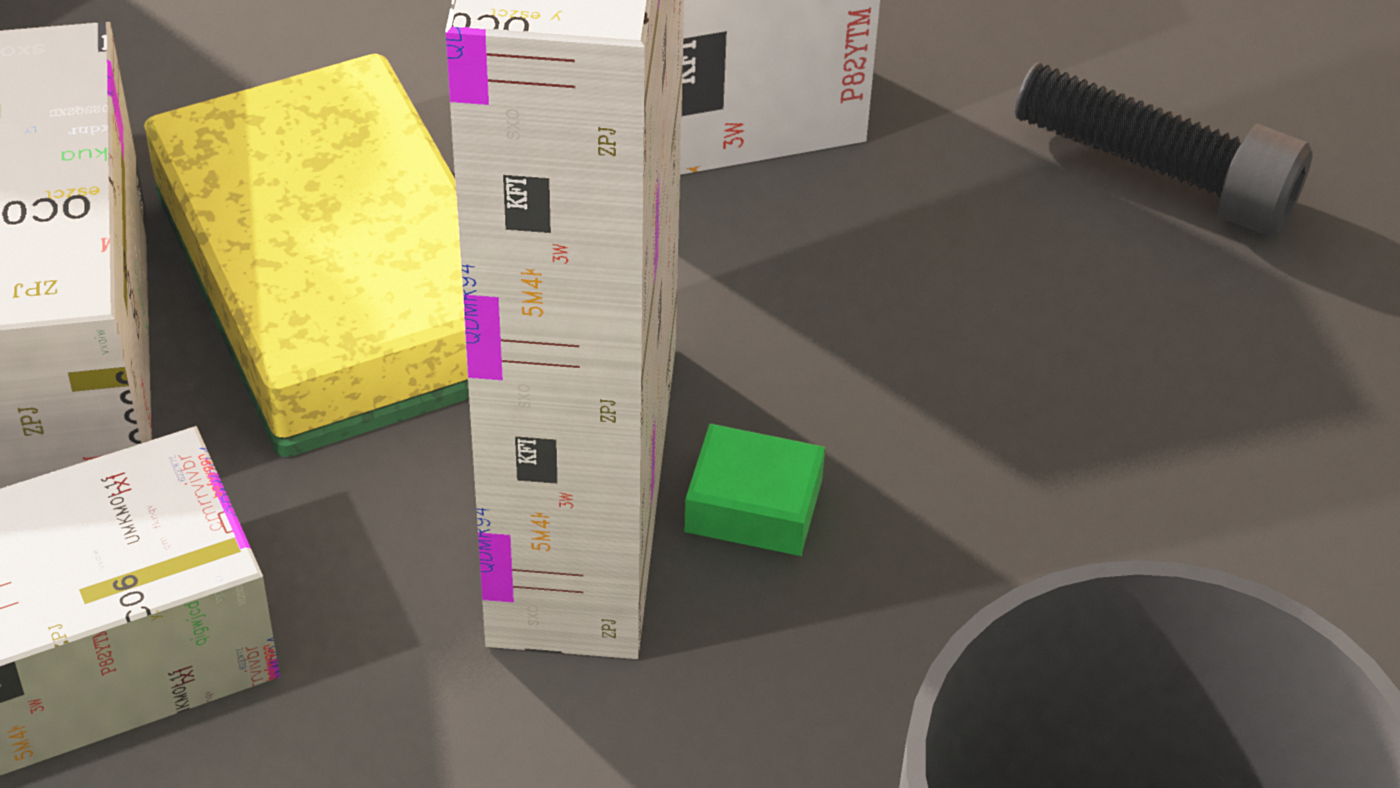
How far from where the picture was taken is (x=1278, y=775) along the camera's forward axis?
0.465 metres

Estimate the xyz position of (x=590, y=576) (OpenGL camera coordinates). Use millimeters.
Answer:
(-23, -38, -540)

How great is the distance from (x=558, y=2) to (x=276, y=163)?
0.201 meters

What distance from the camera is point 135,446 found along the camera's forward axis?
0.550 meters

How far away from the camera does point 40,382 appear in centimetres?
55.3

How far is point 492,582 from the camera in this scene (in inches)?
21.44

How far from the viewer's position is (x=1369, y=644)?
1.867 ft

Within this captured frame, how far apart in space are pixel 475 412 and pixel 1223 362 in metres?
0.206

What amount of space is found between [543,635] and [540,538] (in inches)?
1.32

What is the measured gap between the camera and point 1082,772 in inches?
19.17

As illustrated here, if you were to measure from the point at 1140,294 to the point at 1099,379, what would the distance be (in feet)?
0.100

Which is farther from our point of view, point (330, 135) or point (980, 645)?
point (330, 135)

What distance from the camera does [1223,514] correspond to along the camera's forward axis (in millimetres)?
592

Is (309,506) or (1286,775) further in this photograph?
(309,506)

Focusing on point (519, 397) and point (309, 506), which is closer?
point (519, 397)

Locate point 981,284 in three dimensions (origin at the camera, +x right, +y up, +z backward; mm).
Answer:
(69, 27, -637)

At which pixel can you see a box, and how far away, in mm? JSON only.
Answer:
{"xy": [567, 303], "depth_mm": 478}

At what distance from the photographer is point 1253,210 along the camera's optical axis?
637mm

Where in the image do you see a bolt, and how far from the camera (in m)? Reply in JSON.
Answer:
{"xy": [1175, 146], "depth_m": 0.645}
